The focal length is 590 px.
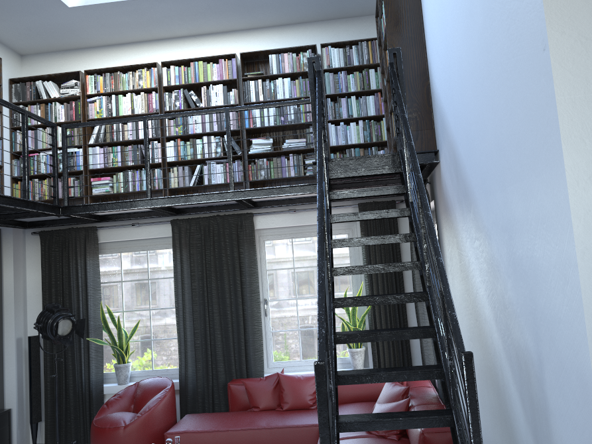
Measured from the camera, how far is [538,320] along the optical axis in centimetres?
224

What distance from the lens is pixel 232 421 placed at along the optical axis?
5.53m

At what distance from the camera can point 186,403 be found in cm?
641

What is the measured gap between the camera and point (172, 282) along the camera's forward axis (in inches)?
267

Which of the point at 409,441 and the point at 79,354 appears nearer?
the point at 409,441

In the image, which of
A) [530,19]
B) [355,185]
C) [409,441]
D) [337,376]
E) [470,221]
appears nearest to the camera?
[530,19]

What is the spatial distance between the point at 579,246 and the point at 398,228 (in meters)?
4.63

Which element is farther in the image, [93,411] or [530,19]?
[93,411]

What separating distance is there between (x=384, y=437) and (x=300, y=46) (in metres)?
4.06

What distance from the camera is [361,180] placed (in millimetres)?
5530

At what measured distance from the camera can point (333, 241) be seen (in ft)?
12.2

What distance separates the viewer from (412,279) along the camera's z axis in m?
6.03

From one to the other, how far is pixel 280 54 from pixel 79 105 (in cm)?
234

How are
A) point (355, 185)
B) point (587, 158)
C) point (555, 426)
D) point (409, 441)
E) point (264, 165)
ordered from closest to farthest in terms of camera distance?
point (587, 158)
point (555, 426)
point (409, 441)
point (355, 185)
point (264, 165)

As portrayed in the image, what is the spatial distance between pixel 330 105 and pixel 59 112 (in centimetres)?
307

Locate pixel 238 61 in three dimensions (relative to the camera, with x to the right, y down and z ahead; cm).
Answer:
(-65, -183, 661)

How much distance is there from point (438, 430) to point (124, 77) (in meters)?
4.95

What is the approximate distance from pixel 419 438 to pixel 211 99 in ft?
13.6

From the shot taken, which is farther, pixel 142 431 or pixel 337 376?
pixel 142 431

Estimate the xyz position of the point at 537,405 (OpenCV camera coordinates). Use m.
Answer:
(0.97, 0.73, 2.36)

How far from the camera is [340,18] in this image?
664 centimetres

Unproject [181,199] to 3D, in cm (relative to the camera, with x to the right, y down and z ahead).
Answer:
(-112, -22, 574)

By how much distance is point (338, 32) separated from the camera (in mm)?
6640
